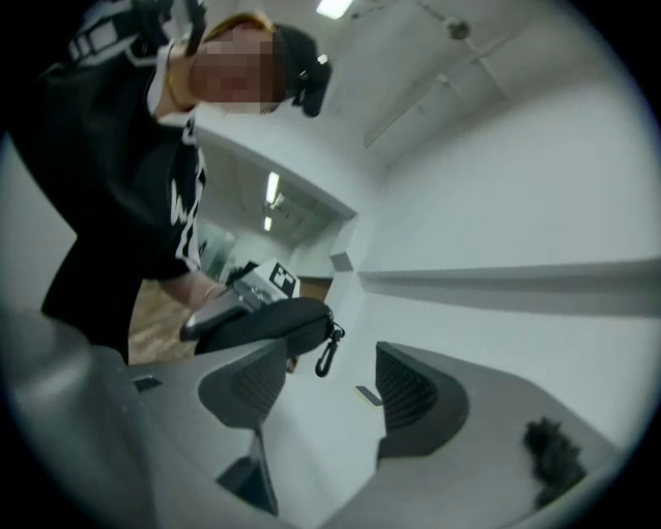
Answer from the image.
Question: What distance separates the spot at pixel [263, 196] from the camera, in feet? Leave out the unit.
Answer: 13

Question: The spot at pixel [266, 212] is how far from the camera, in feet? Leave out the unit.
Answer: 15

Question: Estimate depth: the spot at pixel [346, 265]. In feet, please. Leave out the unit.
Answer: 5

